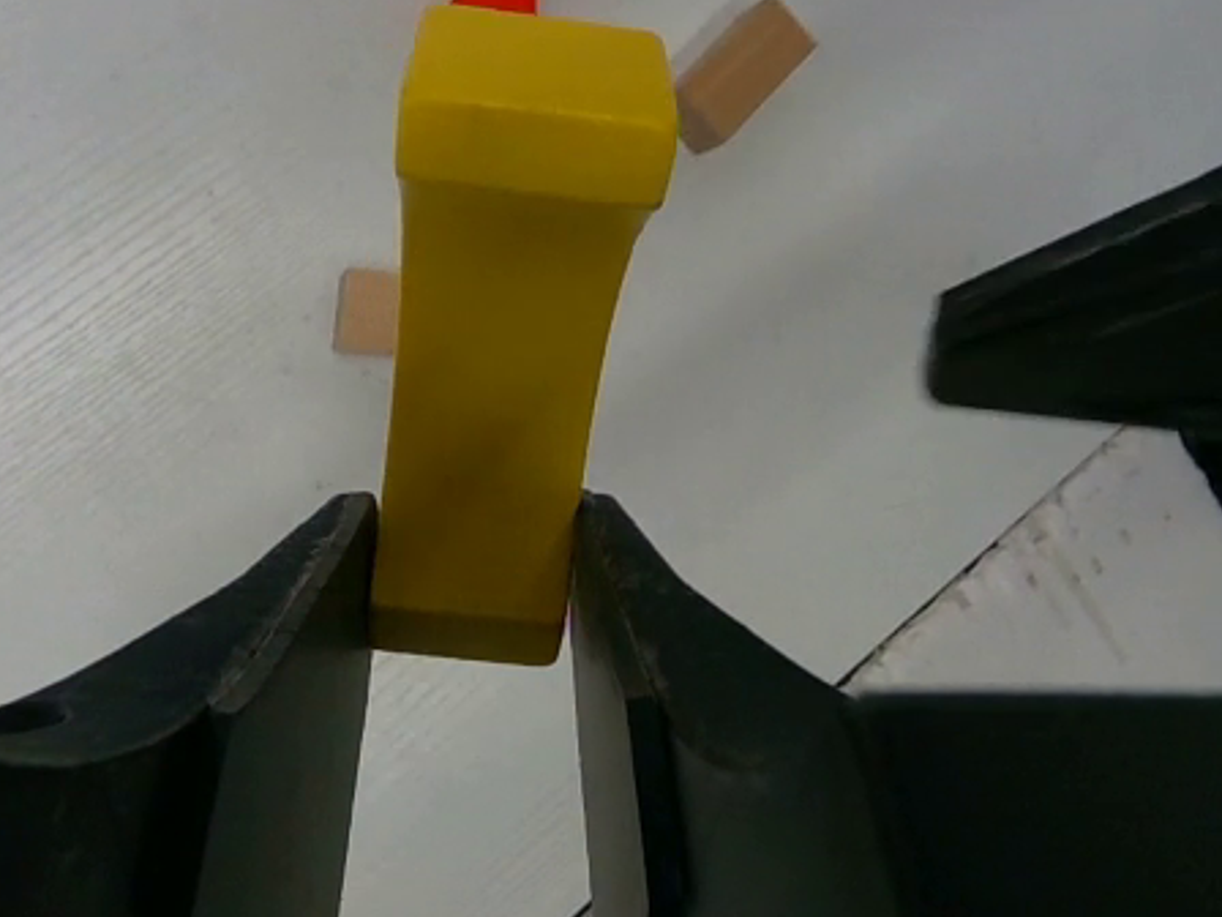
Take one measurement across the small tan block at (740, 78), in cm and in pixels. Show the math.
True span ≈ 2.5 cm
Edges: (710, 50), (763, 100)
Apparent span = √((763 − 710)² + (100 − 50)²) = 73 px
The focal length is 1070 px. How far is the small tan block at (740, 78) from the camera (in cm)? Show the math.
Distance from the camera = focal length × true span / apparent span = 1070 × 2.5 / 73 = 36.6 cm
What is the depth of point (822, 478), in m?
0.39
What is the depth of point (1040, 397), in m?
0.10
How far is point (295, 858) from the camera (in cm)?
8.8
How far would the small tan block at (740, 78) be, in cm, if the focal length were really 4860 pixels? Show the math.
Distance from the camera = focal length × true span / apparent span = 4860 × 2.5 / 73 = 166.4 cm
